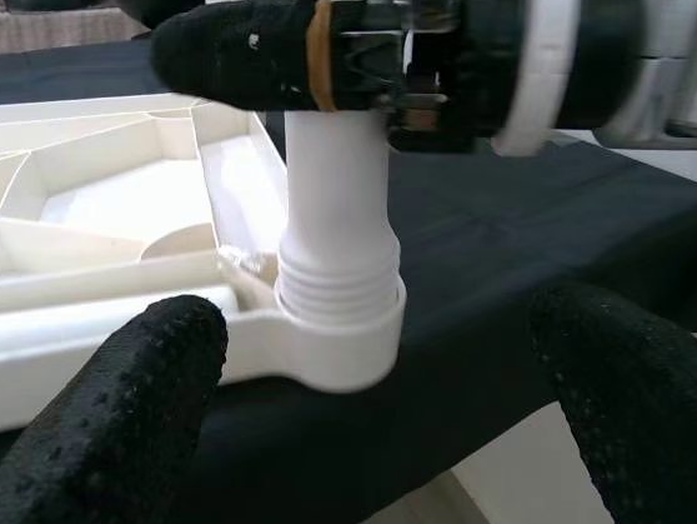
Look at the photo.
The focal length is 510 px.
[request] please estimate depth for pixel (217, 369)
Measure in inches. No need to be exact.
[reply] It's 4 in away.
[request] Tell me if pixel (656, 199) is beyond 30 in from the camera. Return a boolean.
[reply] false
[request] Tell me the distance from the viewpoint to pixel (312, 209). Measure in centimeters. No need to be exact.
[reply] It's 18 cm away.
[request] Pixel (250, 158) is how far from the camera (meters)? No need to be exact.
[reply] That's 0.41 m.
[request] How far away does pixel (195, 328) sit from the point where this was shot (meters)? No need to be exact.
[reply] Approximately 0.08 m.
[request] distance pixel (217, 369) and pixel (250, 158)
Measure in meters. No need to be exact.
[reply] roughly 0.33 m
